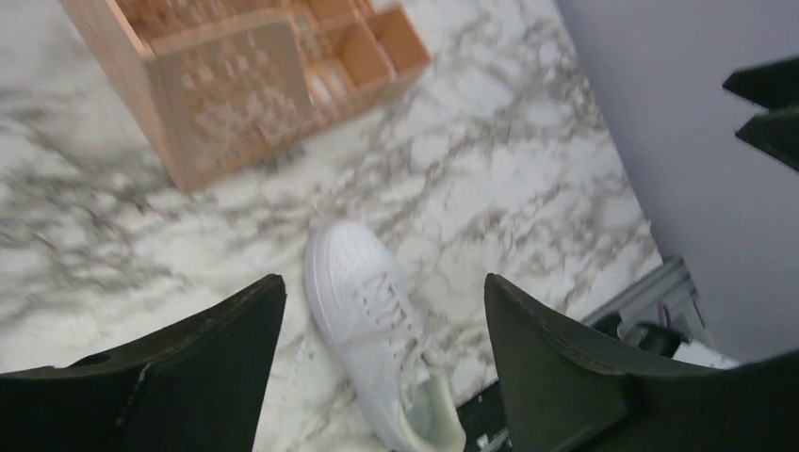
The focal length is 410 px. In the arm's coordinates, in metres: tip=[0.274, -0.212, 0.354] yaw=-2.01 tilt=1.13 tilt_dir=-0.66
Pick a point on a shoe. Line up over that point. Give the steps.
Shoe: at (367, 319)
Going straight down, the gripper lands at: (268, 306)
Offset right in the image ≈ 0.092 m
Offset up in the image ≈ -0.014 m
Image right, in the arm's axes = (cos(yaw), sin(yaw)) = (cos(-2.01), sin(-2.01)) = (-0.425, -0.905)
Image up, in the arm's axes = (-sin(yaw), cos(yaw)) = (0.905, -0.425)
Move = offset right × image right + offset up × image up = 0.092 × (-0.425, -0.905) + (-0.014) × (0.905, -0.425) = (-0.052, -0.077) m
Goal = tip + move = (0.274, -0.212) + (-0.052, -0.077) = (0.222, -0.289) m
Distance to move = √((-0.052)² + (-0.077)²) = 0.093 m
Lined up already (within 0.02 m)? 0.093 ≥ 0.02, so no
